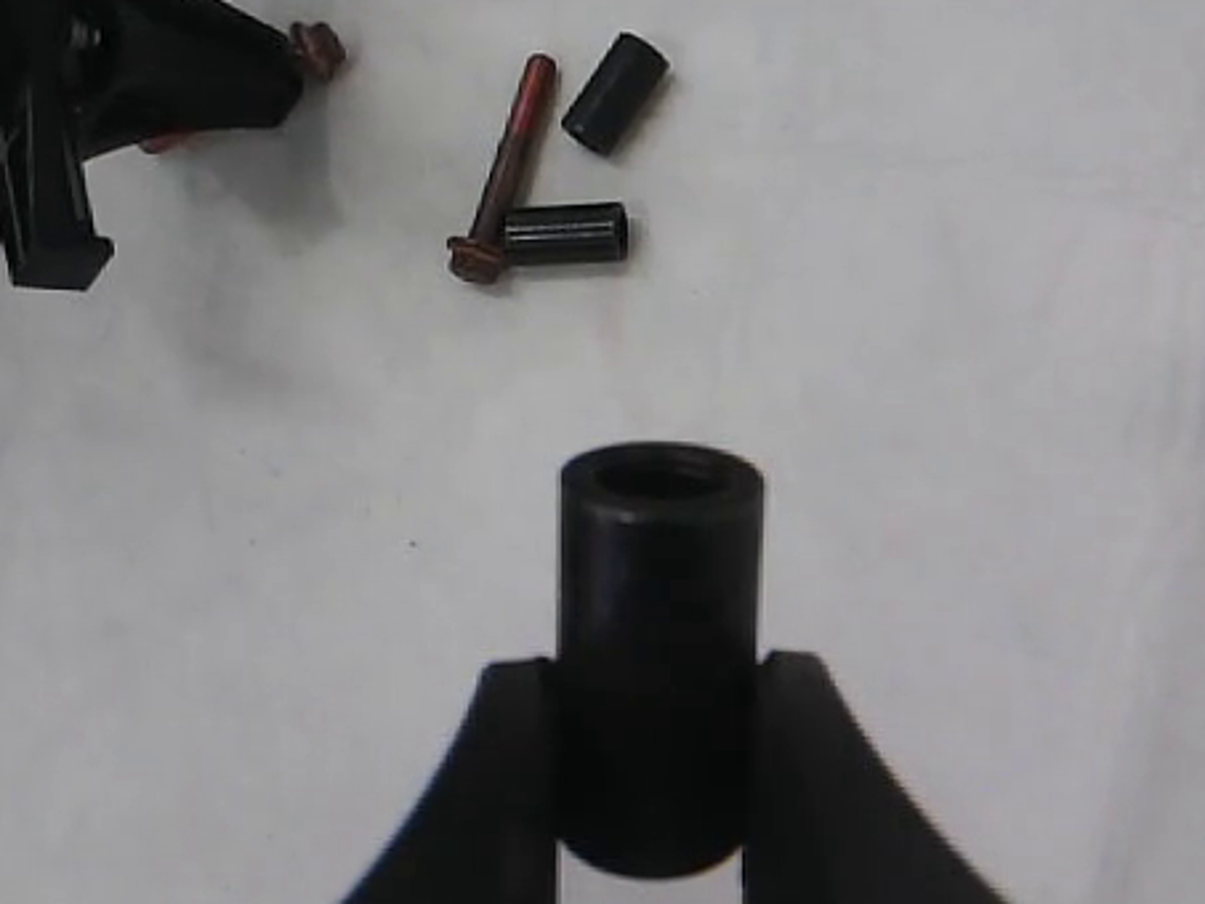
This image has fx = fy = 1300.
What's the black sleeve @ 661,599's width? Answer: 0.017 meters
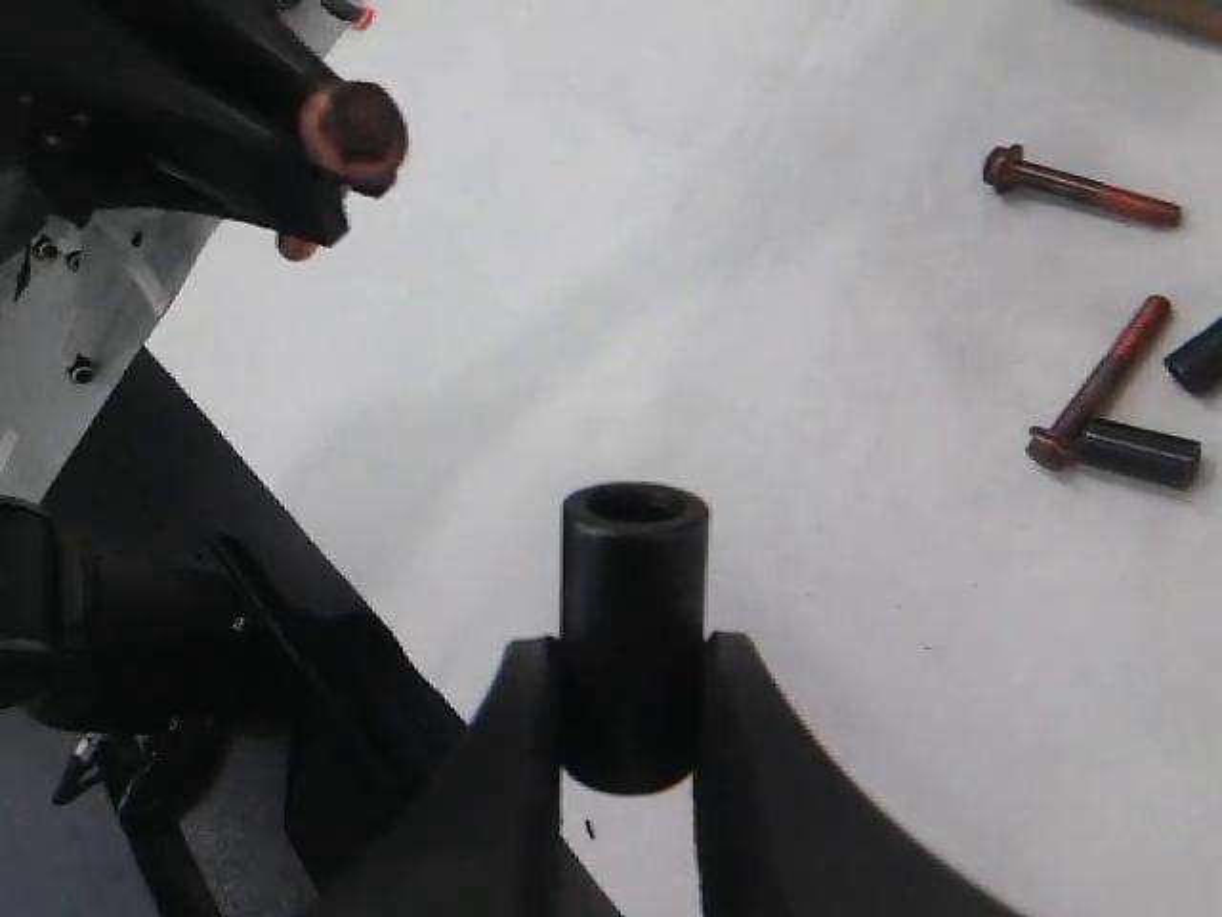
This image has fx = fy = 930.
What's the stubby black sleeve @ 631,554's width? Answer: 0.017 meters
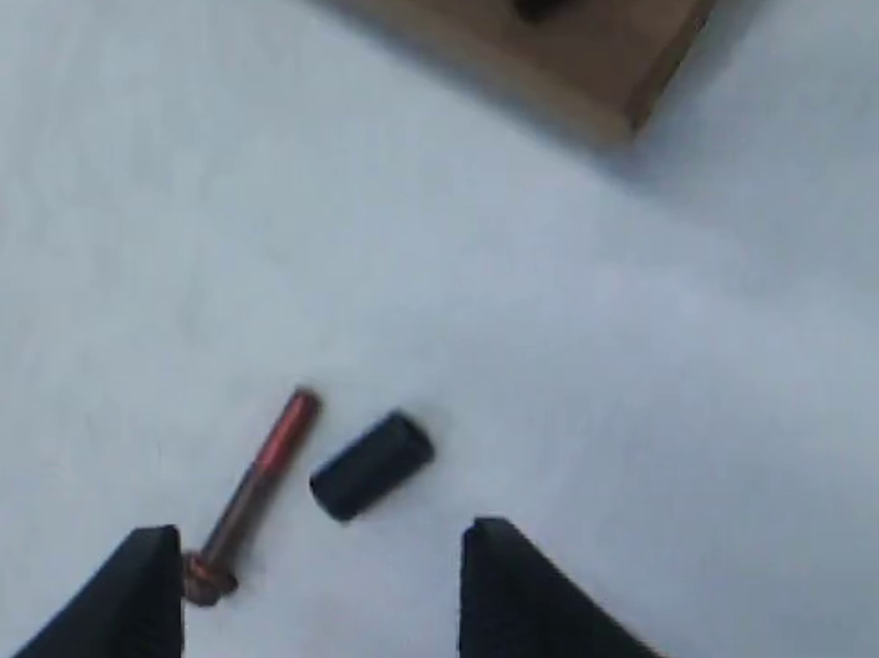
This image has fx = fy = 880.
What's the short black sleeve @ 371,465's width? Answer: 0.018 meters
